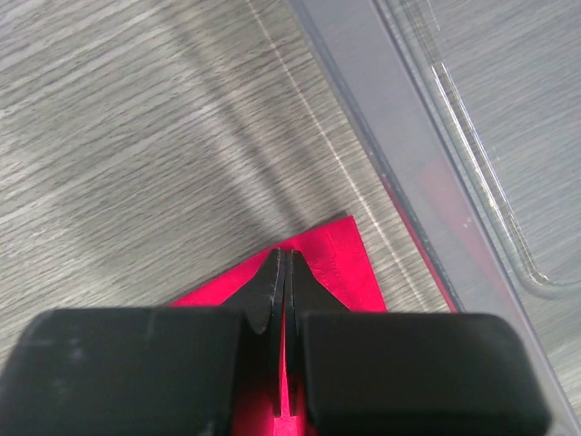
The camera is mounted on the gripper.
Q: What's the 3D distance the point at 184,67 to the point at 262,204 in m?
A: 0.061 m.
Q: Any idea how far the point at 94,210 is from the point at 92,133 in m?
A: 0.030 m.
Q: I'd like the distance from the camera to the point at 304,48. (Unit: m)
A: 0.138 m.
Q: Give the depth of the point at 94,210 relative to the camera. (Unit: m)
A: 0.140 m.
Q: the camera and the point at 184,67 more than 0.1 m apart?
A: Yes.
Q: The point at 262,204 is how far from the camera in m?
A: 0.148 m.
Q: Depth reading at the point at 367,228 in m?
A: 0.155 m.
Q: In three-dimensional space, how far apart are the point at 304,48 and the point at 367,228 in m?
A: 0.078 m.
